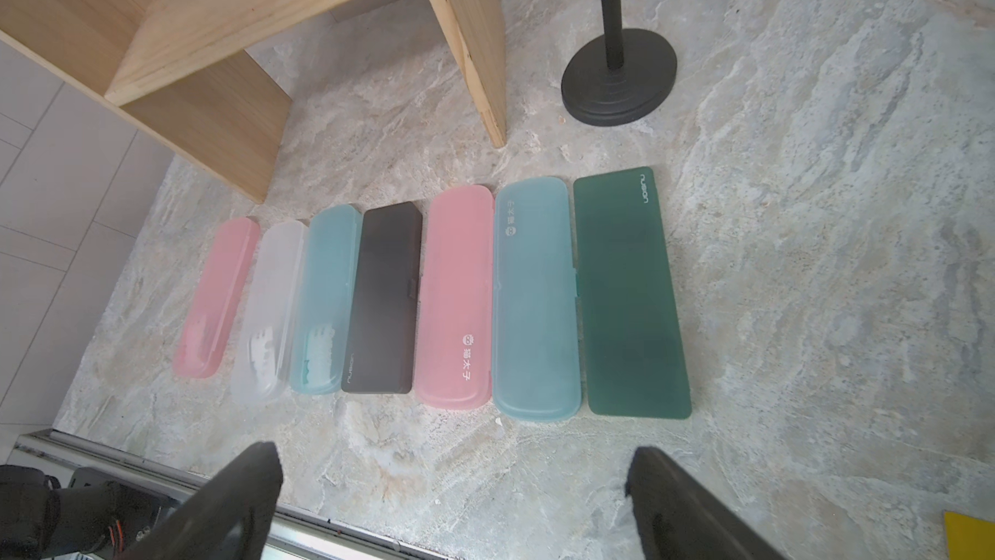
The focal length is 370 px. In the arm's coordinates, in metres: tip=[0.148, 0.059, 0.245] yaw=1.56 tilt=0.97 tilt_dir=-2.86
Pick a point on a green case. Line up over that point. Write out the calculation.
Green case: at (634, 350)
Where the gripper would land: (572, 448)
Offset right in the picture ≈ 0.058 m
Offset up in the picture ≈ 0.065 m
Picture right, in the arm's axes = (cos(yaw), sin(yaw)) = (cos(1.56), sin(1.56)) = (0.011, 1.000)
Picture up, in the arm's axes = (-sin(yaw), cos(yaw)) = (-1.000, 0.011)
Move = offset right × picture right + offset up × picture up = 0.058 × (0.011, 1.000) + 0.065 × (-1.000, 0.011) = (-0.064, 0.059) m
New position = tip + move = (0.148, 0.059) + (-0.064, 0.059) = (0.084, 0.118) m
Distance to move = √((-0.064)² + 0.059²) = 0.087 m
Lined up before the move (within 0.02 m)? 0.087 ≥ 0.02, so no
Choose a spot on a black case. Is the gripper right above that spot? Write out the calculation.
Black case: at (382, 332)
Where the gripper would land: (572, 448)
Offset right in the picture ≈ -0.175 m
Offset up in the picture ≈ 0.099 m
Picture right, in the arm's axes = (cos(yaw), sin(yaw)) = (cos(1.56), sin(1.56)) = (0.011, 1.000)
Picture up, in the arm's axes = (-sin(yaw), cos(yaw)) = (-1.000, 0.011)
Move = offset right × picture right + offset up × picture up = -0.175 × (0.011, 1.000) + 0.099 × (-1.000, 0.011) = (-0.101, -0.174) m
New position = tip + move = (0.148, 0.059) + (-0.101, -0.174) = (0.047, -0.115) m
Distance to move = √((-0.101)² + (-0.174)²) = 0.201 m
Lined up (within 0.02 m)? 0.201 ≥ 0.02, so no
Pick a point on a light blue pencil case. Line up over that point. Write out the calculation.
Light blue pencil case: at (334, 234)
Where the gripper would land: (572, 448)
Offset right in the picture ≈ -0.262 m
Offset up in the picture ≈ 0.225 m
Picture right, in the arm's axes = (cos(yaw), sin(yaw)) = (cos(1.56), sin(1.56)) = (0.011, 1.000)
Picture up, in the arm's axes = (-sin(yaw), cos(yaw)) = (-1.000, 0.011)
Move = offset right × picture right + offset up × picture up = -0.262 × (0.011, 1.000) + 0.225 × (-1.000, 0.011) = (-0.228, -0.260) m
New position = tip + move = (0.148, 0.059) + (-0.228, -0.260) = (-0.080, -0.201) m
Distance to move = √((-0.228)² + (-0.260)²) = 0.346 m
Lined up before the move (within 0.02 m)? 0.346 ≥ 0.02, so no
